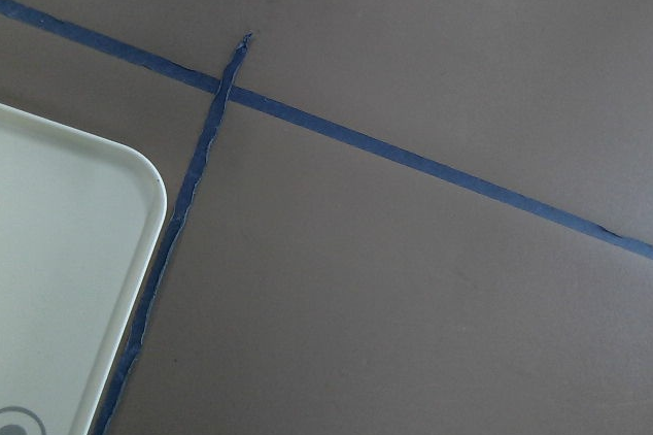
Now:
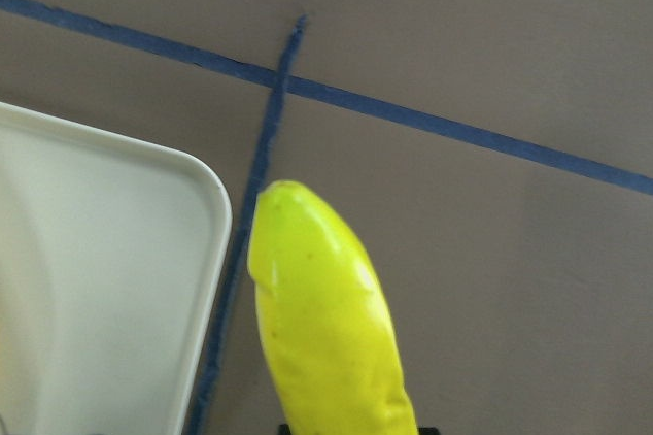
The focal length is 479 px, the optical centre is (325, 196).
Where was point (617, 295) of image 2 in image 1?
[443, 279]
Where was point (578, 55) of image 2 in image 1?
[432, 77]
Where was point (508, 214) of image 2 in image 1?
[362, 204]
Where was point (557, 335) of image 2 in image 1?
[393, 309]
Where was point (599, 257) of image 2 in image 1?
[433, 246]
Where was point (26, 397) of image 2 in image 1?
out of view
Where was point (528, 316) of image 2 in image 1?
[371, 292]
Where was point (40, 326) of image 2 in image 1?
out of view
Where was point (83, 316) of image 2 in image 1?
out of view
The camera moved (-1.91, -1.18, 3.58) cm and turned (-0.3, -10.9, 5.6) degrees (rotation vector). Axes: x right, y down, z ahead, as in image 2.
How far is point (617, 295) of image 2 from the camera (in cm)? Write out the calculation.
Match in image 1: (443, 279)
Lens distortion: small
Corrected for the turn = (443, 279) rotated by (0.3, 10.9, -5.6) degrees = (554, 265)
Shift in x = 554 - 617 = -63 px
Pixels from centre = 554 - 325 = 229 px
Depth = (focal length * move right - pixels from centre * move ahead) / shift = (479 * (-1.91) - 229 * 3.58) / (-63) = (-914.89 - 819.82) / (-63) = -1734.71 / (-63) = 27.5 cm
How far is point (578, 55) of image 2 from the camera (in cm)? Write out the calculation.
Match in image 1: (432, 77)
Lens distortion: small
Corrected for the turn = (432, 77) rotated by (0.3, 10.9, -5.6) degrees = (520, 52)
Shift in x = 520 - 578 = -58 px
Pixels from centre = 520 - 325 = 195 px
Depth = (focal length * move right - pixels from centre * move ahead) / shift = (479 * (-1.91) - 195 * 3.58) / (-58) = (-914.89 - 698.1) / (-58) = -1612.99 / (-58) = 27.8 cm
